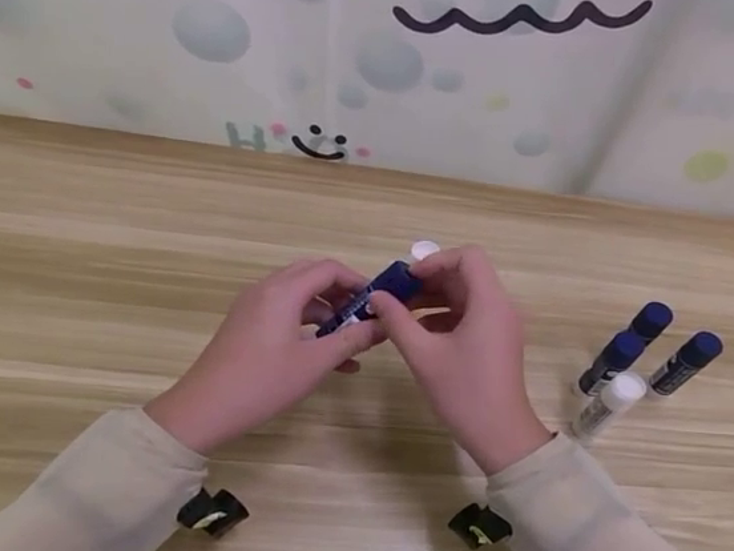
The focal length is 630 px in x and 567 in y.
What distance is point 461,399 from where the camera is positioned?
36.2 centimetres

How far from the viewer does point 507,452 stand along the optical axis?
35.7 centimetres

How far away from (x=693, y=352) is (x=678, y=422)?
0.09m

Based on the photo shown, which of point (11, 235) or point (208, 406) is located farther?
point (11, 235)

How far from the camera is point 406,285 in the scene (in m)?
0.42

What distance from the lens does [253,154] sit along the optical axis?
2.287ft

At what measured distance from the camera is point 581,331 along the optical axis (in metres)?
0.58

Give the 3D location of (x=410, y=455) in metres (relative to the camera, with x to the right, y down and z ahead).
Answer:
(0.033, 0.157, 0.492)

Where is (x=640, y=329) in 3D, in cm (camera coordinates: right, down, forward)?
(22.1, 4.7, 48.7)

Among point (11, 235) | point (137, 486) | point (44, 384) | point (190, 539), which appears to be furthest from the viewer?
point (11, 235)

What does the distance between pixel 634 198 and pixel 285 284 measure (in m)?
0.46

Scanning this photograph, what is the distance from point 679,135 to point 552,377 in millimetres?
307

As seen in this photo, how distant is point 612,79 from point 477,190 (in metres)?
0.19

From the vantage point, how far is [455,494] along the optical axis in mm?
466

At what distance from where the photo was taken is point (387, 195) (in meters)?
0.68

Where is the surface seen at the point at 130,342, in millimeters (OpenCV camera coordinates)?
(-188, 61, 545)

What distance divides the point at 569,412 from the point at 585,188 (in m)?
0.29

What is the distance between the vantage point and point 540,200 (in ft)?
2.26

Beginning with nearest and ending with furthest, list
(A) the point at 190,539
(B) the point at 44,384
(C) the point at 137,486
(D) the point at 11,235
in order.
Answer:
(C) the point at 137,486 < (A) the point at 190,539 < (B) the point at 44,384 < (D) the point at 11,235

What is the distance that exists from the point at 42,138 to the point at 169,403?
43.8 cm

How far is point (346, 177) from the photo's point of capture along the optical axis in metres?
0.69

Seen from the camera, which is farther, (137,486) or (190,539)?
(190,539)
